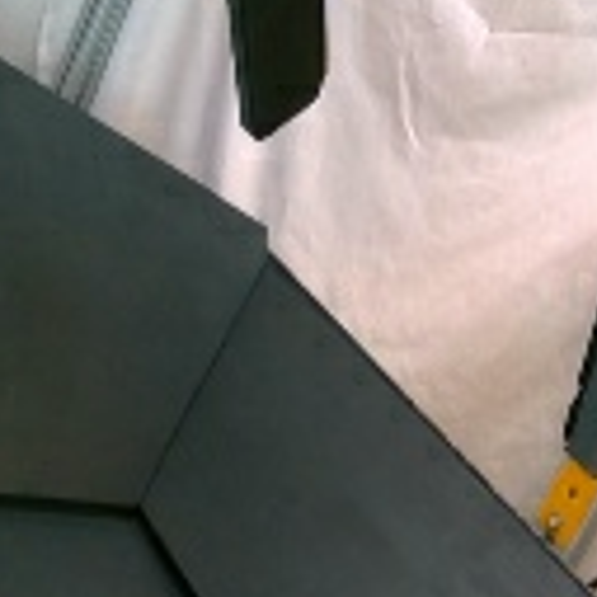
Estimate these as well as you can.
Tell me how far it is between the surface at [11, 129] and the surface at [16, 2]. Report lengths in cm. 61.0 cm
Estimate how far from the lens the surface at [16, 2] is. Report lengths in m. 1.031 m
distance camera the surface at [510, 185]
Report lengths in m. 0.682 m
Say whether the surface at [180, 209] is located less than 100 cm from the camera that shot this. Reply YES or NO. YES
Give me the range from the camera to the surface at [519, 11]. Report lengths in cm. 71.5 cm
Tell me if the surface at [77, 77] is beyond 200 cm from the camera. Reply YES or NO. NO
